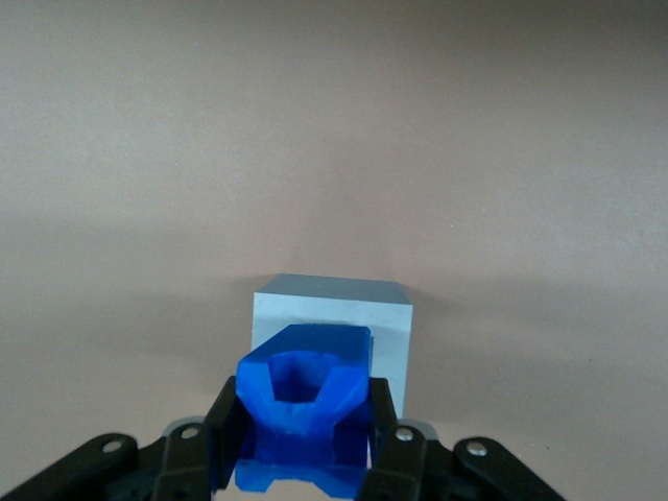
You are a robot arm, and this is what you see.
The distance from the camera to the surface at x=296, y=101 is 29.5 centimeters.
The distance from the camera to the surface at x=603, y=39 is 28.8 centimeters.
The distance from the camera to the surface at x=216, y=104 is 29.6 centimeters.
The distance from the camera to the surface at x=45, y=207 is 30.3 centimeters.
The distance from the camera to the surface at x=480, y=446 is 9.9 centimeters.
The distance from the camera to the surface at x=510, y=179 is 29.7 centimeters.
